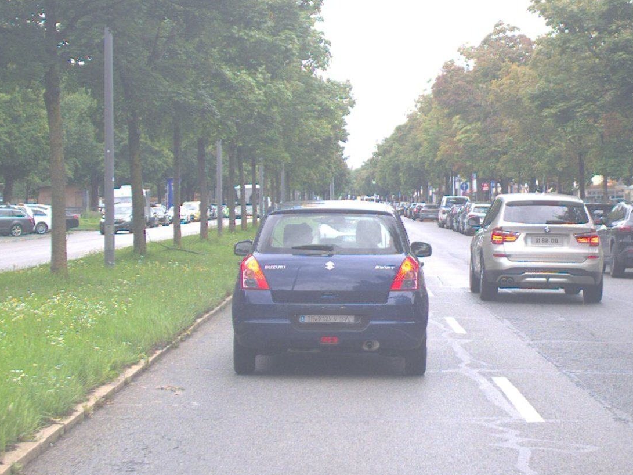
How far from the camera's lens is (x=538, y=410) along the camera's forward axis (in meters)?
14.4

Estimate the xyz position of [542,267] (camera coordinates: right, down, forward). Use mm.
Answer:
(3290, 442, 28906)

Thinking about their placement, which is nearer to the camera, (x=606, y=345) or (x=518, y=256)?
(x=606, y=345)

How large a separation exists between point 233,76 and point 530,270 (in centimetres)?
1523

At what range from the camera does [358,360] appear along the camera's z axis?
16.9m

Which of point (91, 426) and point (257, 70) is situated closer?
point (91, 426)

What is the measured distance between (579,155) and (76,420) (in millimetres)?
65468

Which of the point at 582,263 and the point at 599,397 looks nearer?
the point at 599,397

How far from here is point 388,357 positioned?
1613 cm

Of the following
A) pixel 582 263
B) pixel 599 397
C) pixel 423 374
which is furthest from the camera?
pixel 582 263

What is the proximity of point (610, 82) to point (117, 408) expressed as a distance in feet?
120

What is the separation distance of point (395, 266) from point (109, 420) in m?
3.49

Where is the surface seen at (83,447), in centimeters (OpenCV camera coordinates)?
(-140, 126, 1208)

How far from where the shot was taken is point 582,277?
2884 centimetres

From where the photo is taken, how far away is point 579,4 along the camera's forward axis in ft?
162

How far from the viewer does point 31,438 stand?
11492 mm

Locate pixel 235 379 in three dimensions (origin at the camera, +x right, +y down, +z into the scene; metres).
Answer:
(-0.67, 1.17, 16.52)

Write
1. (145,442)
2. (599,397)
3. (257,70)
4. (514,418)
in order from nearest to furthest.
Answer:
(145,442) → (514,418) → (599,397) → (257,70)

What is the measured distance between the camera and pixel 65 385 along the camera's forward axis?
13.2m

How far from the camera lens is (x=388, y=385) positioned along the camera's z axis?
640 inches

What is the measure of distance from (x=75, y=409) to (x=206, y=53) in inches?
980

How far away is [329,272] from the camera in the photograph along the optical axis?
16.1m

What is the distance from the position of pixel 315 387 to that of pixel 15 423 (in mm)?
5196
